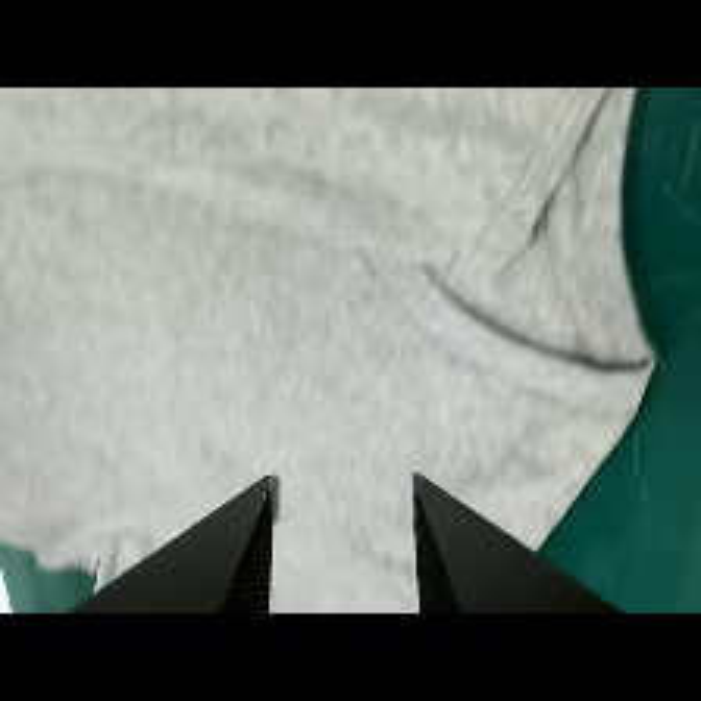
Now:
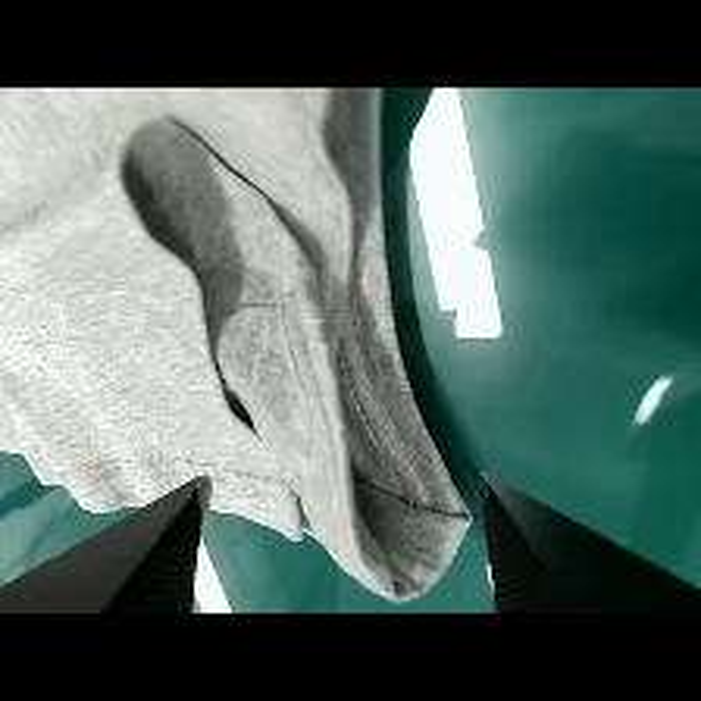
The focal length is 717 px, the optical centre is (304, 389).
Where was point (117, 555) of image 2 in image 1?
on the gripper
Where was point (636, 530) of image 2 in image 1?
out of view
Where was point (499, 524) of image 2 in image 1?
on the gripper
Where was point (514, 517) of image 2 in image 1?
on the gripper
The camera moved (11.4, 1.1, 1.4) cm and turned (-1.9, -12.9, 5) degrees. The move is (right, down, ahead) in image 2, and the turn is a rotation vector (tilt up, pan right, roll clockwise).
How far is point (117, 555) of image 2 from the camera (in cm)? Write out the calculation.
Match in image 1: it moves with the camera, so can't triangulate
Estimated depth ≈ 12.4 cm
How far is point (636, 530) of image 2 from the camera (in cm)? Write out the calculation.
Match in image 1: out of view, so can't triangulate
Estimated depth ≈ 21.9 cm
